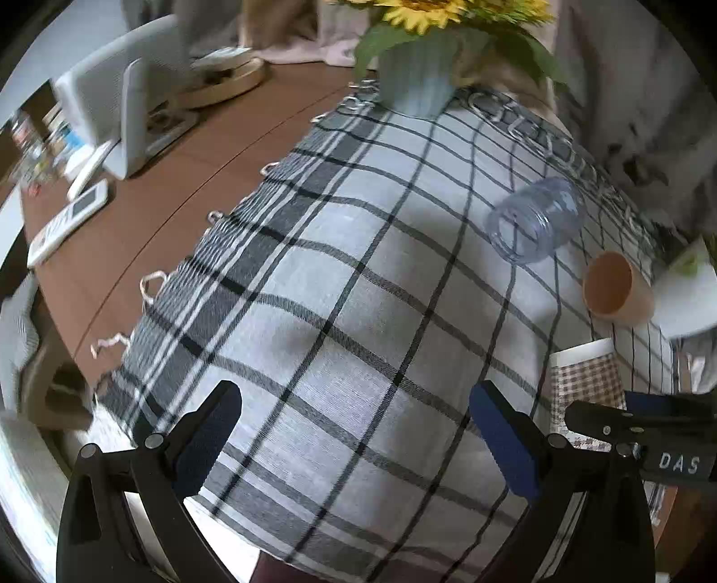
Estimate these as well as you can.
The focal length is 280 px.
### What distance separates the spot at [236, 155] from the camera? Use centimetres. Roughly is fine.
About 27 centimetres

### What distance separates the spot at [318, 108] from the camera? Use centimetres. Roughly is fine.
About 32 centimetres

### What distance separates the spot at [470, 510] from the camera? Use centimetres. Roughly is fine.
About 14 centimetres

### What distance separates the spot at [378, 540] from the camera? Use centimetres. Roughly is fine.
About 13 centimetres

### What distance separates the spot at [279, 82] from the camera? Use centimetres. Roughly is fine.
About 36 centimetres

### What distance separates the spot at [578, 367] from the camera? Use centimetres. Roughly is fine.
About 13 centimetres

